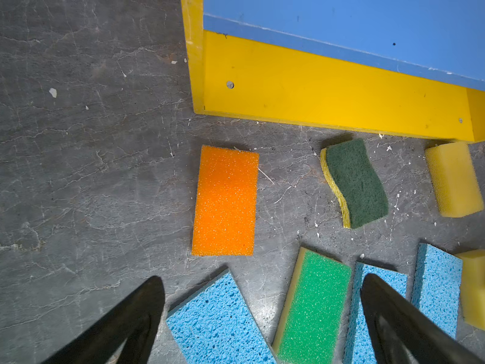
With respect to the gripper tips, the lateral displacement of the yellow sponge @ [458, 196] is 31.3 cm right.
To center the small blue sponge @ [363, 348] on the tool axis, the gripper moves 12.7 cm right and 21.2 cm down.
Relative to the end effector, the orange sponge @ [224, 225] falls on the left.
Moving straight along its axis, the tool tip reaches the level of the orange sponge @ [224, 225] after 11.8 cm.
